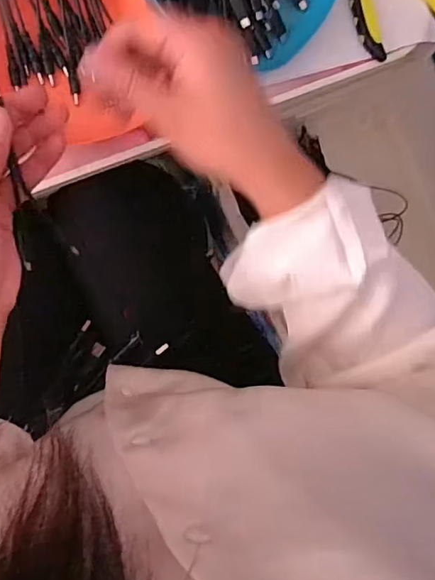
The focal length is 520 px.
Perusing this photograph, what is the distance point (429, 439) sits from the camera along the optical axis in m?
0.278

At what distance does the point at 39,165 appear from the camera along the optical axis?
0.295 meters

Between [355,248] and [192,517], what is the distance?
6.87 inches

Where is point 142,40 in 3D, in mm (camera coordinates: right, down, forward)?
(-42, -139, 277)

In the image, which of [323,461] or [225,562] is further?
[323,461]

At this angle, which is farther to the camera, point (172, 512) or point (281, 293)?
point (281, 293)

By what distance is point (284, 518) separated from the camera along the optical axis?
0.247 metres

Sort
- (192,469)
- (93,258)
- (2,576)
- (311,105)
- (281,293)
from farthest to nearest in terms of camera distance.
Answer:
(311,105) → (93,258) → (281,293) → (192,469) → (2,576)

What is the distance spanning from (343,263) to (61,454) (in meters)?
0.193

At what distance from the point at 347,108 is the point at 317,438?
31.67 inches

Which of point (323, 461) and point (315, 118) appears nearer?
point (323, 461)

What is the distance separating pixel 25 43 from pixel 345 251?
29.0 cm

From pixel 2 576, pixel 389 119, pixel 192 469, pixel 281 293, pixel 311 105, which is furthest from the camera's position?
pixel 389 119

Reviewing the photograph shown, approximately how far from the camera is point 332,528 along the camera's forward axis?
0.235 metres

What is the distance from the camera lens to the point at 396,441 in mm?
280

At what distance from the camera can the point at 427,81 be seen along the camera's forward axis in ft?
2.890

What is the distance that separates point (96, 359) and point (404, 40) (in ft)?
1.298

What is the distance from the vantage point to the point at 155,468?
0.280 m

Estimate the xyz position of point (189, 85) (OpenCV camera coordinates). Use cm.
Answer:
(-1.6, -11.2, 27.7)

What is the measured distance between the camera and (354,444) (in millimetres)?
281

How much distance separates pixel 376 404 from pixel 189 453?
0.112 metres

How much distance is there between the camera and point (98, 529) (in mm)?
244

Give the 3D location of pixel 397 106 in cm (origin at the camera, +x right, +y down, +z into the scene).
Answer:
(31.0, -32.4, 93.2)
